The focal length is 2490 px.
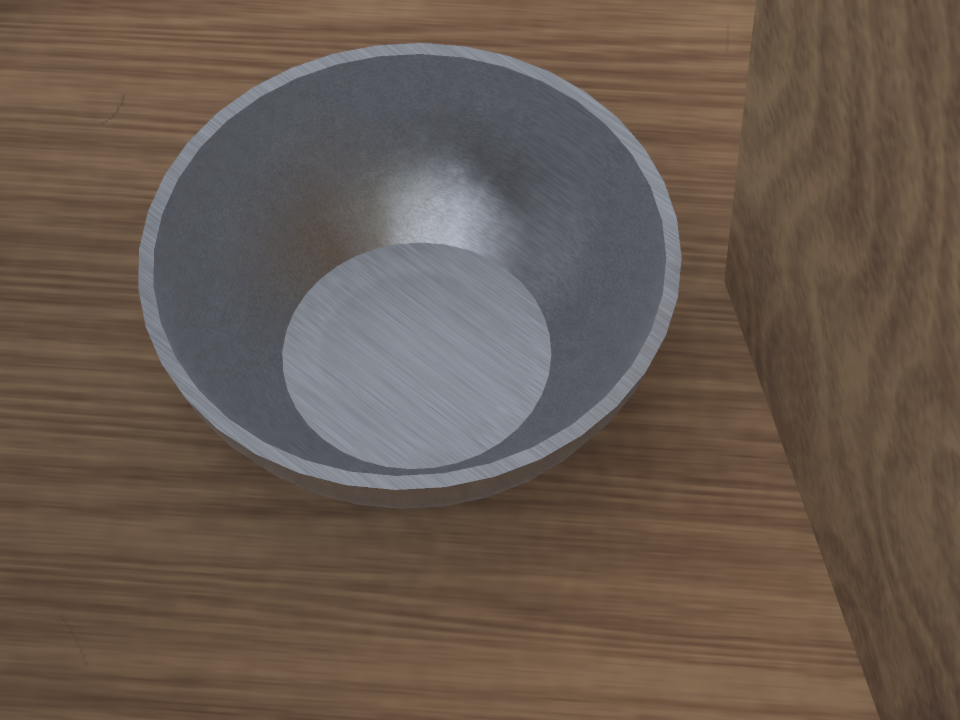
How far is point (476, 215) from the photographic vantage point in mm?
539

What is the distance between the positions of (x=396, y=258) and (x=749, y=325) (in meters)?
0.078

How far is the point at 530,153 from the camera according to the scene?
531 mm

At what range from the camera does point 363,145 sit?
535 mm

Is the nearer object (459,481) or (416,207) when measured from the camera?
(459,481)

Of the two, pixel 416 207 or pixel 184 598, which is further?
pixel 416 207

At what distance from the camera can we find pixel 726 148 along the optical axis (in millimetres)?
560

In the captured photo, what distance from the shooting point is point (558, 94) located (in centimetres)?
51.8

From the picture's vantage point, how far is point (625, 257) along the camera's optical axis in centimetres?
51.5

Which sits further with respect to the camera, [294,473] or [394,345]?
[394,345]

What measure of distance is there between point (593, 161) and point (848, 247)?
9.7 centimetres

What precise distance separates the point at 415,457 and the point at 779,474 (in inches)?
2.96

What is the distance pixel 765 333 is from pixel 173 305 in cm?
12.1

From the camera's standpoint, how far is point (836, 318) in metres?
0.453

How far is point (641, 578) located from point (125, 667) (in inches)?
4.11

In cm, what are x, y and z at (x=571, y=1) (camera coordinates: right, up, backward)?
(2.1, 8.4, -58.4)

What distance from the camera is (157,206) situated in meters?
0.503

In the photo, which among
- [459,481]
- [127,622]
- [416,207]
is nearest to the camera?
[459,481]

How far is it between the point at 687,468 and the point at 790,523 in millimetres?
24

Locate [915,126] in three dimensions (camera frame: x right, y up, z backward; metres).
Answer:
(0.067, 0.036, -0.382)

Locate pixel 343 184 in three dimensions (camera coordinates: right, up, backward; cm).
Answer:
(-2.9, 3.8, -53.7)

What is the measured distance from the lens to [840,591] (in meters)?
0.494

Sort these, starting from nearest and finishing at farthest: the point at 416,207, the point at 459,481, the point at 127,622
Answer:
the point at 459,481
the point at 127,622
the point at 416,207
